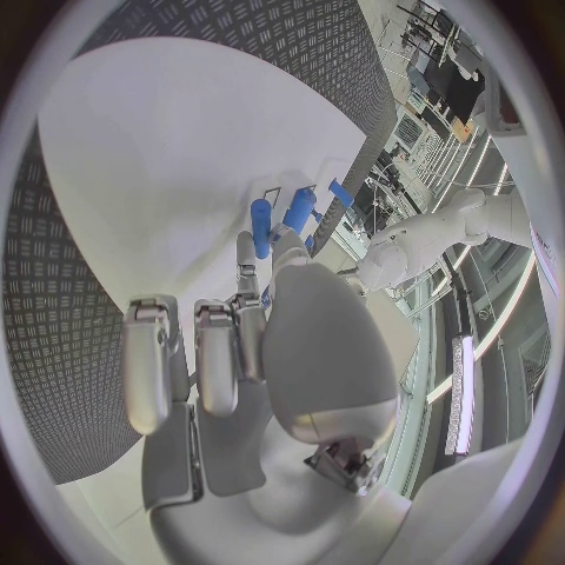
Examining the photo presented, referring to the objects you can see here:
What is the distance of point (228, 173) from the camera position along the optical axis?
0.291 ft

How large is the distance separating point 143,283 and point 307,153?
167mm

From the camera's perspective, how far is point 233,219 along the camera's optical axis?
12.0cm

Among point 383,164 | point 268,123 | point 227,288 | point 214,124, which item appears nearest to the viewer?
point 214,124

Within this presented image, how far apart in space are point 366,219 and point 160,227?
6.263 ft

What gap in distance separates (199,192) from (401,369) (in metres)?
1.601

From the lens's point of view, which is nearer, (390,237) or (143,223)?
(143,223)

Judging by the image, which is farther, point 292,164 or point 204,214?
point 292,164

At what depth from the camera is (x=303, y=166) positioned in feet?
0.479

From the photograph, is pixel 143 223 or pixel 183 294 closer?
pixel 143 223

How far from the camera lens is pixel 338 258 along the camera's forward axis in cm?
120.0

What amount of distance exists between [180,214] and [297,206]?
0.332 ft

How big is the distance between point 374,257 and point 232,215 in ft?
1.033

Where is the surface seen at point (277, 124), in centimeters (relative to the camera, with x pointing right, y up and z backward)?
(0.0, 8.7, -8.9)

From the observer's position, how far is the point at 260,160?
10.1 cm

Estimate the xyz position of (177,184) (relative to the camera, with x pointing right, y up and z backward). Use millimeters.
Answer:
(-52, 41, -67)

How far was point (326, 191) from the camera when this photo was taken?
24.0 cm

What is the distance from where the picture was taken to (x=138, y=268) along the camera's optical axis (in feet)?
0.240

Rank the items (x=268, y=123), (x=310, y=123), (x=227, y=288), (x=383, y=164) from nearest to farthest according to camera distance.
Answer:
(x=268, y=123)
(x=310, y=123)
(x=227, y=288)
(x=383, y=164)

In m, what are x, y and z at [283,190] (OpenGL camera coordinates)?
(0.005, 0.062, -0.125)

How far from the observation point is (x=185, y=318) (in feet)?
0.495

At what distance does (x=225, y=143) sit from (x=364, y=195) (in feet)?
6.127

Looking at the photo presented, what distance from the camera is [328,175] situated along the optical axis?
210mm
